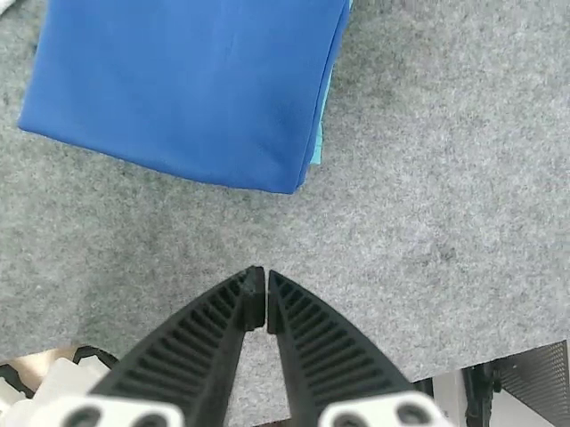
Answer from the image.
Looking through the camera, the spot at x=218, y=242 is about 26.7 centimetres away.
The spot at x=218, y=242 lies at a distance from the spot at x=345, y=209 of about 9.1 centimetres.
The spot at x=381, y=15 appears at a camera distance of 26.5 centimetres.
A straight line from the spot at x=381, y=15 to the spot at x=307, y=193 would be 12.7 centimetres long.
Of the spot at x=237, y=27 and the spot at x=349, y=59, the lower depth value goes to the spot at x=237, y=27.
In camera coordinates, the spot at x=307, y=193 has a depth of 27.6 centimetres.
